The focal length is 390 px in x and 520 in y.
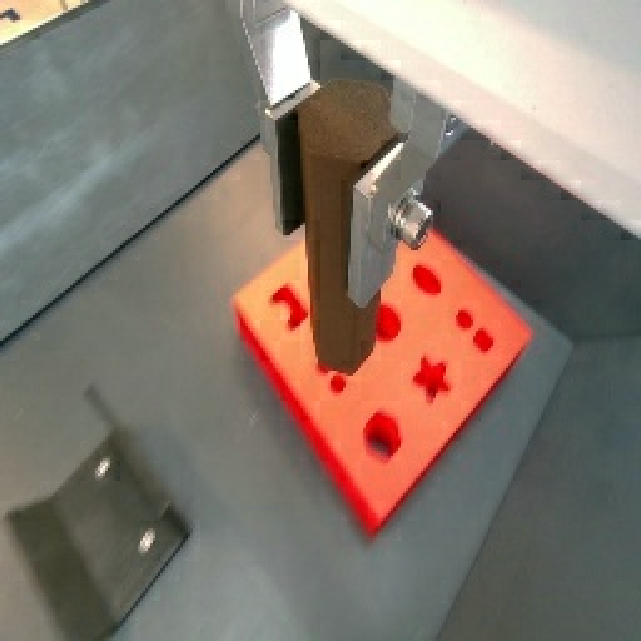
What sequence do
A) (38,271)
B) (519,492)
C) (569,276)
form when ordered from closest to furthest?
(519,492)
(569,276)
(38,271)

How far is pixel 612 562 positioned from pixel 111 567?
0.41m

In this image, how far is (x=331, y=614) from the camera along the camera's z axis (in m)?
0.34

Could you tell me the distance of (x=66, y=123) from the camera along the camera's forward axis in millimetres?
479

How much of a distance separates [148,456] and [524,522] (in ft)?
1.21

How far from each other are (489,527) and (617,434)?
0.13 m

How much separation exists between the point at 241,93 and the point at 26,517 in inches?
19.30

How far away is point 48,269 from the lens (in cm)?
47.4

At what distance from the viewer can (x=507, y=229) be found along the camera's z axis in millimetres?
465

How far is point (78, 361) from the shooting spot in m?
0.45

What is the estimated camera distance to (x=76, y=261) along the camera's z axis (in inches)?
19.23

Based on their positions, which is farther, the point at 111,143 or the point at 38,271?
the point at 111,143

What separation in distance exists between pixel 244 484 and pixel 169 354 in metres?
0.15

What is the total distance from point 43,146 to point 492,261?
563mm

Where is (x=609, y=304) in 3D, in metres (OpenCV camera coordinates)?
(0.322, -0.013, 0.420)

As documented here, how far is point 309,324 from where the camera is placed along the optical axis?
0.41 m

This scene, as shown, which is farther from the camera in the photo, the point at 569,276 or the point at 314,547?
the point at 569,276

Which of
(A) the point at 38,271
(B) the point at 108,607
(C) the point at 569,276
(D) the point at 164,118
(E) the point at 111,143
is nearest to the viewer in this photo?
(B) the point at 108,607

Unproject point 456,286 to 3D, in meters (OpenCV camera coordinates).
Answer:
(0.161, -0.028, 0.437)

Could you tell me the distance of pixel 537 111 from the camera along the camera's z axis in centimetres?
6.2

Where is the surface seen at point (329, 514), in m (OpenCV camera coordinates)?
(0.016, 0.142, 0.380)

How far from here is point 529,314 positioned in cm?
48.3

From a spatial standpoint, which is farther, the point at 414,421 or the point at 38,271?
the point at 38,271
